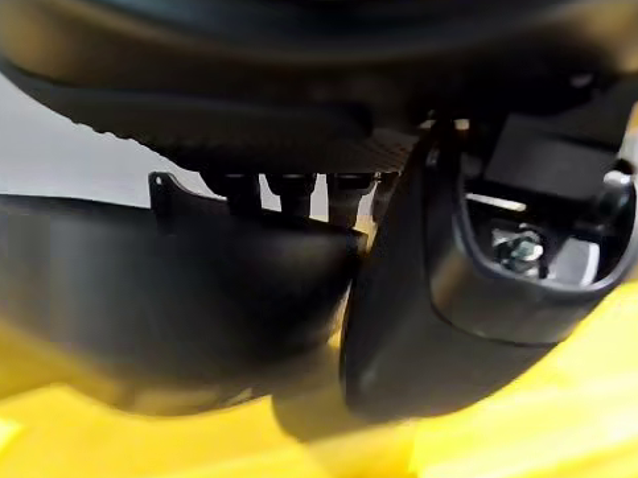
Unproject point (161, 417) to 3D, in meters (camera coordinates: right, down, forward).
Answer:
(-0.054, 0.061, 0.134)

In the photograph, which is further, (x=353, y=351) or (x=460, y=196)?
(x=353, y=351)

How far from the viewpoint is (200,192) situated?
4.37 inches

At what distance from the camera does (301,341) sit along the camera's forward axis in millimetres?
96

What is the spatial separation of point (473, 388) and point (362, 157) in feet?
0.152

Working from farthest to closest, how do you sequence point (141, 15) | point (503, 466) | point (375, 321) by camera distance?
point (503, 466) → point (375, 321) → point (141, 15)

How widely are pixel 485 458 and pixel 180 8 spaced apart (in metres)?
0.130

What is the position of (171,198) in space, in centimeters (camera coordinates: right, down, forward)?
(-3.4, -0.9, 9.2)

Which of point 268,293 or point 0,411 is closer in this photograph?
point 268,293

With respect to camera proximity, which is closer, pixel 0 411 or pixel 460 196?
pixel 460 196

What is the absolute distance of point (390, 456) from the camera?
114mm

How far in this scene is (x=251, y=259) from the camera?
87 millimetres

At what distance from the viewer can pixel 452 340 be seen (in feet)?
0.199

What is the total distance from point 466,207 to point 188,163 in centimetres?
6.4

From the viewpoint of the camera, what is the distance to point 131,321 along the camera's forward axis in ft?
0.277

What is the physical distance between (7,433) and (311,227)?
0.124m

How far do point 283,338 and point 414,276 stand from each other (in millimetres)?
44

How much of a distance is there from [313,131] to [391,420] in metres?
0.061

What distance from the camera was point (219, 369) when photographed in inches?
3.58

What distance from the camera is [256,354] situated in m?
0.092

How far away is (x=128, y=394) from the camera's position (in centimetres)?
12.7

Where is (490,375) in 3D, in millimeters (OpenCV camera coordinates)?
(28, 23, 65)

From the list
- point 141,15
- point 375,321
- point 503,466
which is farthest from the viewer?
point 503,466
